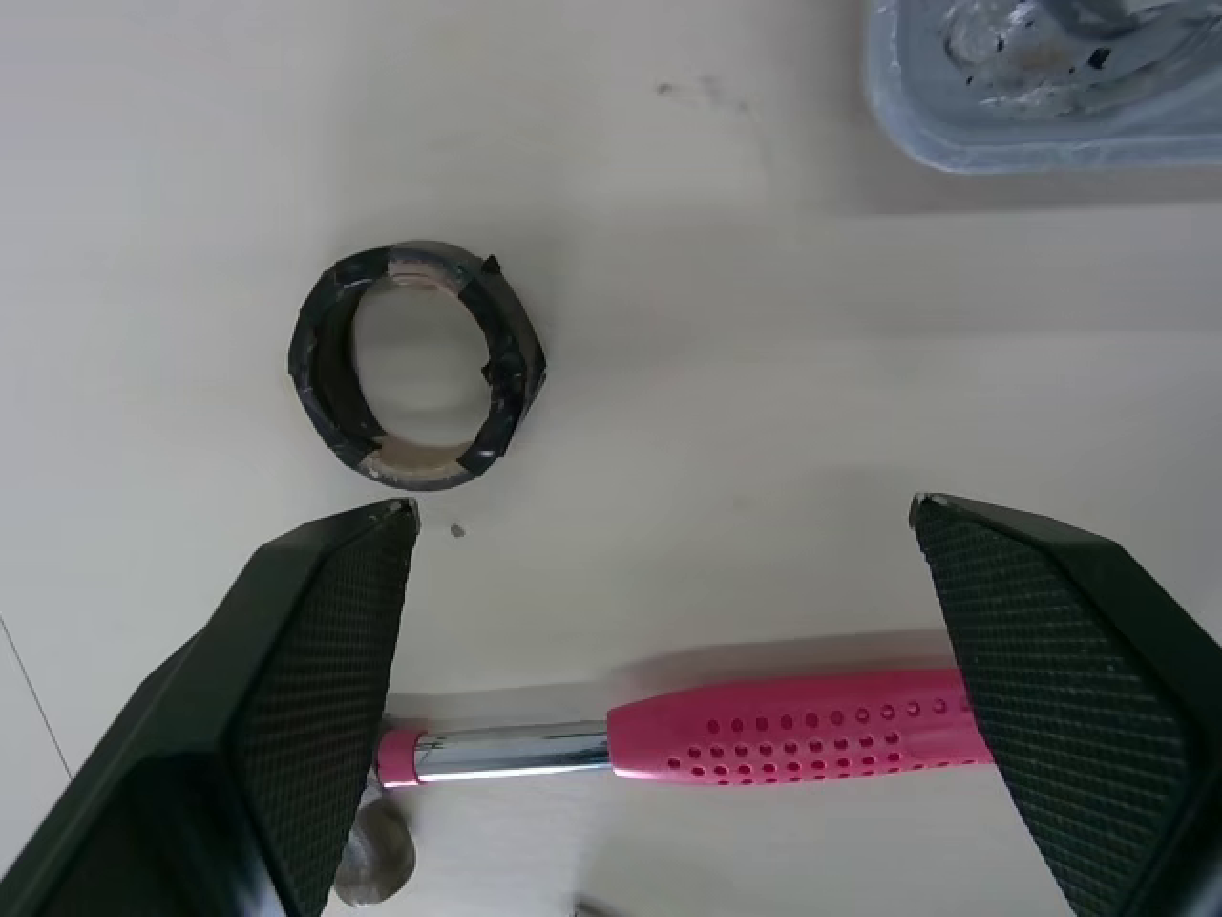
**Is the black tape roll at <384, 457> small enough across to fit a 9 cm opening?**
Yes.

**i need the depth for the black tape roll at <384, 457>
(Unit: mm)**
142 mm.

